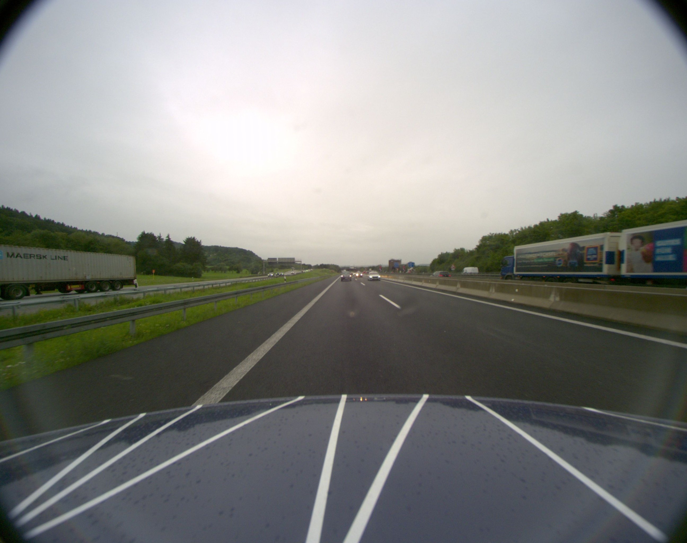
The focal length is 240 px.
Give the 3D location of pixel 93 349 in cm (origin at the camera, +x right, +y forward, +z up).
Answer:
(-529, 507, -158)

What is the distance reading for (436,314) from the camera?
8866mm

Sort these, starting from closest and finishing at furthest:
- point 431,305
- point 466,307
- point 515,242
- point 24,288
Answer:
point 466,307
point 431,305
point 24,288
point 515,242

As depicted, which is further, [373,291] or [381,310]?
[373,291]

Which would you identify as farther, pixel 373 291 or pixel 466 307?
pixel 373 291

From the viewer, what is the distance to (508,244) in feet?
224

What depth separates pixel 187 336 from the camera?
6.85m

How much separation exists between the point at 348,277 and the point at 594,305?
35430mm

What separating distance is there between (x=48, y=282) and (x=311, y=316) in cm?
2323

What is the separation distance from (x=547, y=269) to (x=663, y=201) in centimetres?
4931

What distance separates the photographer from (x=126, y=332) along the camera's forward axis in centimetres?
677

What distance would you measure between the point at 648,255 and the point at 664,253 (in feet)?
2.07

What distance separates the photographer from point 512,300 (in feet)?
33.3

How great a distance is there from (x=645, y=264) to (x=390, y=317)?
15.0 metres

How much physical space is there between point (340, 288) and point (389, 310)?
13.5 metres

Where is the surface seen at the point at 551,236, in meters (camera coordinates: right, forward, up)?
(46.59, 54.51, 8.47)

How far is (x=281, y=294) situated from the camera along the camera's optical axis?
61.6 feet

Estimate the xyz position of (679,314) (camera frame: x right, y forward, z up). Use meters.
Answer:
(7.16, 5.16, -0.85)

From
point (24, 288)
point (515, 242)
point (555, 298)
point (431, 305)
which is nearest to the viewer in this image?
point (555, 298)

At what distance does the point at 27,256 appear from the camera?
1711cm

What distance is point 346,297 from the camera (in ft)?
50.6

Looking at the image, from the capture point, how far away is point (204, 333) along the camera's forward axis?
7.15 m

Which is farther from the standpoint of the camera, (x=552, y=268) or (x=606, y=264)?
(x=552, y=268)
